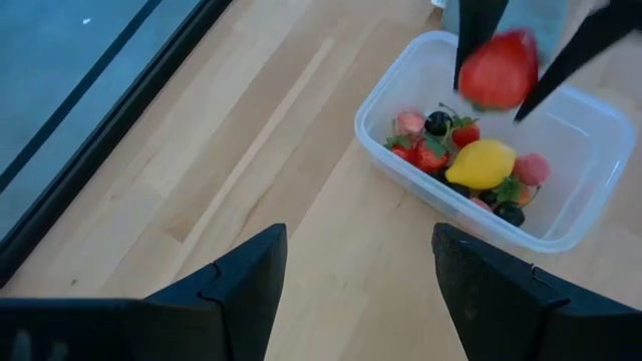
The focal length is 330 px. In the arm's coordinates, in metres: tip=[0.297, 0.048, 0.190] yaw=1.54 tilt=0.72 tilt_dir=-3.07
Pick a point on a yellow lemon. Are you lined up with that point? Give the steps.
Yellow lemon: at (479, 169)
Spot straight below the gripper: (356, 283)
Error right in the picture ≈ 0.109 m
Error up in the picture ≈ 0.088 m
Picture right, in the arm's axes = (cos(yaw), sin(yaw)) = (cos(1.54), sin(1.54)) = (0.031, 1.000)
Picture up, in the arm's axes = (-sin(yaw), cos(yaw)) = (-1.000, 0.031)
Move = error right * picture right + error up * picture up = 0.109 * (0.031, 1.000) + 0.088 * (-1.000, 0.031) = (-0.085, 0.112) m
Goal = tip + move = (0.297, 0.048) + (-0.085, 0.112) = (0.212, 0.160) m
Distance to move = sqrt((-0.085)^2 + 0.112^2) = 0.141 m
Lined up (within 0.02 m)? 0.141 >= 0.02, so no
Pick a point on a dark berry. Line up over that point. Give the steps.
Dark berry: at (507, 211)
Spot straight below the gripper: (356, 283)
Error right in the picture ≈ 0.133 m
Error up in the picture ≈ 0.056 m
Picture right, in the arm's axes = (cos(yaw), sin(yaw)) = (cos(1.54), sin(1.54)) = (0.031, 1.000)
Picture up, in the arm's axes = (-sin(yaw), cos(yaw)) = (-1.000, 0.031)
Move = error right * picture right + error up * picture up = 0.133 * (0.031, 1.000) + 0.056 * (-1.000, 0.031) = (-0.052, 0.135) m
Goal = tip + move = (0.297, 0.048) + (-0.052, 0.135) = (0.245, 0.183) m
Distance to move = sqrt((-0.052)^2 + 0.135^2) = 0.145 m
Lined up before the move (within 0.02 m)? 0.145 >= 0.02, so no
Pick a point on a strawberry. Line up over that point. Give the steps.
Strawberry: at (498, 73)
Spot straight below the gripper: (356, 283)
Error right in the picture ≈ 0.091 m
Error up in the picture ≈ 0.110 m
Picture right, in the arm's axes = (cos(yaw), sin(yaw)) = (cos(1.54), sin(1.54)) = (0.031, 1.000)
Picture up, in the arm's axes = (-sin(yaw), cos(yaw)) = (-1.000, 0.031)
Move = error right * picture right + error up * picture up = 0.091 * (0.031, 1.000) + 0.110 * (-1.000, 0.031) = (-0.107, 0.094) m
Goal = tip + move = (0.297, 0.048) + (-0.107, 0.094) = (0.190, 0.142) m
Distance to move = sqrt((-0.107)^2 + 0.094^2) = 0.142 m
Lined up before the move (within 0.02 m)? 0.142 >= 0.02, so no
